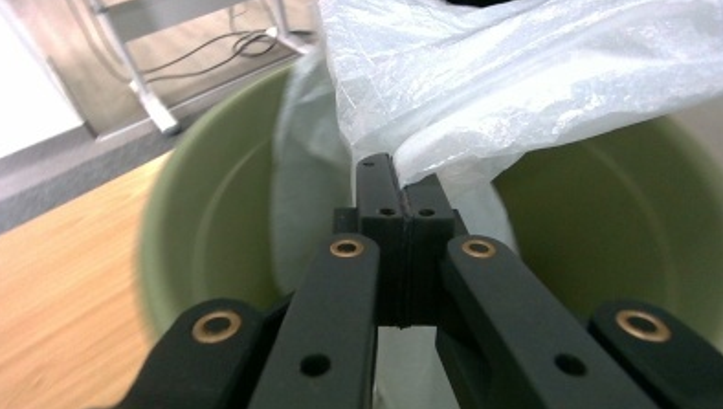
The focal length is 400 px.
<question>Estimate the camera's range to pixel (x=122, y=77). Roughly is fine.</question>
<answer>About 75 in.</answer>
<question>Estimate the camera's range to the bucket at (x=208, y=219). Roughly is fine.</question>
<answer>About 7 in.</answer>
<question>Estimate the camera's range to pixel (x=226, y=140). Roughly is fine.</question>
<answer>About 8 in.</answer>
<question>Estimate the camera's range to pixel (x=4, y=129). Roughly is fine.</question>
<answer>About 55 in.</answer>
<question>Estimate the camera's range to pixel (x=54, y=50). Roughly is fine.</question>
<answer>About 86 in.</answer>
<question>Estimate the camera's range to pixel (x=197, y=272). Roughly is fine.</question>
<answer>About 7 in.</answer>
